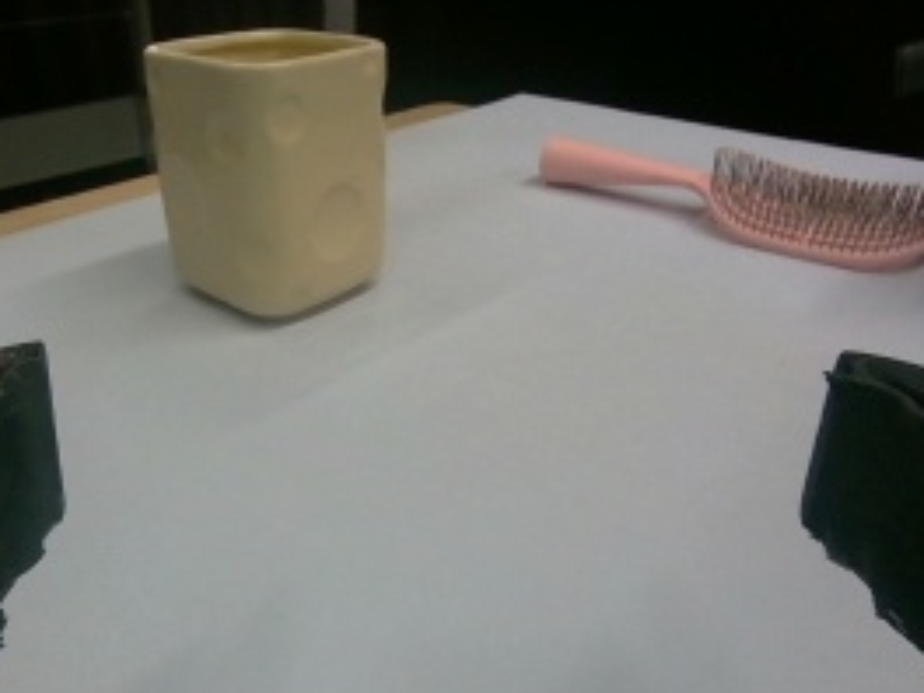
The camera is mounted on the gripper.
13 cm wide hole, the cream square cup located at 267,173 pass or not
Yes.
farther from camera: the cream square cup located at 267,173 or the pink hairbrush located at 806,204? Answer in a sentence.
It's the pink hairbrush.
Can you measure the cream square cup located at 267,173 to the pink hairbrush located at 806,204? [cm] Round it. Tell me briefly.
Roughly 31 cm in a straight line.
